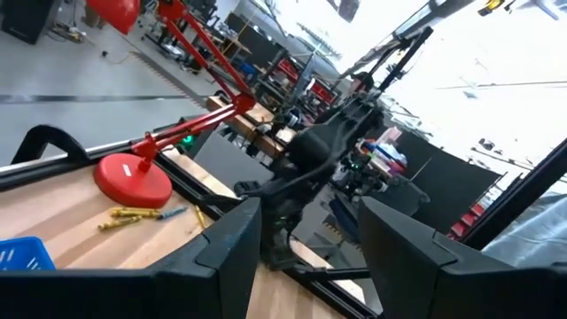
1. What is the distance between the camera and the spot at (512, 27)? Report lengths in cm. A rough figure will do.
308
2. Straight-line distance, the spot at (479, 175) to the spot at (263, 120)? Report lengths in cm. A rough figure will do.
253
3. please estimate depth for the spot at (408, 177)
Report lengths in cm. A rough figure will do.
397
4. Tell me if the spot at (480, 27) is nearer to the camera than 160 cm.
no
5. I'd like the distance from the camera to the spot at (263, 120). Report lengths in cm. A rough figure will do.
189
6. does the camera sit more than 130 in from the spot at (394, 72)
no
